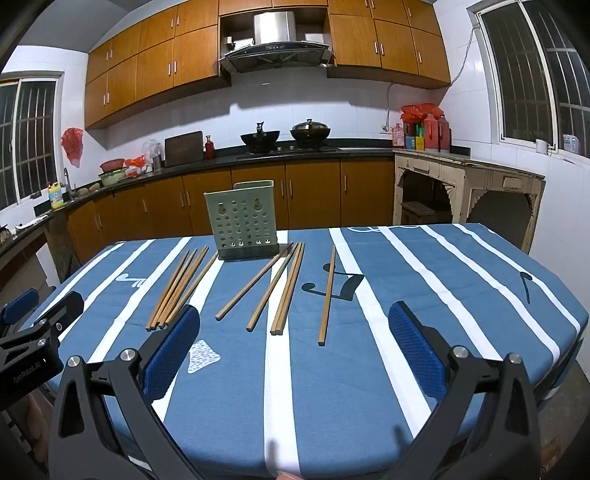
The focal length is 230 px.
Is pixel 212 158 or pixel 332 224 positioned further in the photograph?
pixel 212 158

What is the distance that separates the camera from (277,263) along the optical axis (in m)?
0.447

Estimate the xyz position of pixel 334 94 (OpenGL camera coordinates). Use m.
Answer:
(0.369, 1.353, -1.798)

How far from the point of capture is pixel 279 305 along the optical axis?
12.57 inches

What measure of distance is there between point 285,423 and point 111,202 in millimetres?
2169

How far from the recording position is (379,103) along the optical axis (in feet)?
5.965

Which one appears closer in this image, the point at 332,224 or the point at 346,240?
the point at 346,240

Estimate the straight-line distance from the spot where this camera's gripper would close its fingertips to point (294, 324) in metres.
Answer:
0.178

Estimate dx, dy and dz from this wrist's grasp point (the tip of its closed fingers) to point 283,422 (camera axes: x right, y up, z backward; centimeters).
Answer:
(-1.2, -13.5, -3.4)

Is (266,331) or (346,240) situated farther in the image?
(346,240)

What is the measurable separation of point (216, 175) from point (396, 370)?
5.262 ft

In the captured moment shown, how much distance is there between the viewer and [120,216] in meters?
1.620

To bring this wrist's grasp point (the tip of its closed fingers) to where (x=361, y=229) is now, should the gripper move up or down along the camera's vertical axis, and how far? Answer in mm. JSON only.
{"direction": "up", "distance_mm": 62}

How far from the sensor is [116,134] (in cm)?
181.8

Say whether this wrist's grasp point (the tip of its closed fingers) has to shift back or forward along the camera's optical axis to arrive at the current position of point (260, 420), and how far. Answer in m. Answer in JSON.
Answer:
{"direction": "forward", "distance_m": 0.035}

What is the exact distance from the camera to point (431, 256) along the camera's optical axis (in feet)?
1.386

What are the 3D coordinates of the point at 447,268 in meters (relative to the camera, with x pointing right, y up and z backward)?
(0.301, -0.057, -0.375)

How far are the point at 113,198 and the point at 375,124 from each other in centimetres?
255.4

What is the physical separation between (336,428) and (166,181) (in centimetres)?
182.1

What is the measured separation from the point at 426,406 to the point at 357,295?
20.3cm

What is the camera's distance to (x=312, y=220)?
5.520 feet

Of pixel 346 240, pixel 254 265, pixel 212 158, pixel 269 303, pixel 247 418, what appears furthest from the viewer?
pixel 212 158

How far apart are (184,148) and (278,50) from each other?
4.134 feet

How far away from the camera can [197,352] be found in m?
0.242

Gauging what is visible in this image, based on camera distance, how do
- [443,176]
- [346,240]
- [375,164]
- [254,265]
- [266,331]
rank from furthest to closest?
[375,164], [443,176], [346,240], [254,265], [266,331]

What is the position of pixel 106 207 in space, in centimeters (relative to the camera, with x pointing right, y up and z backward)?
(-162.1, 27.7, -144.1)

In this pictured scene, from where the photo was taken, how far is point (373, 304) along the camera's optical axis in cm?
31.1
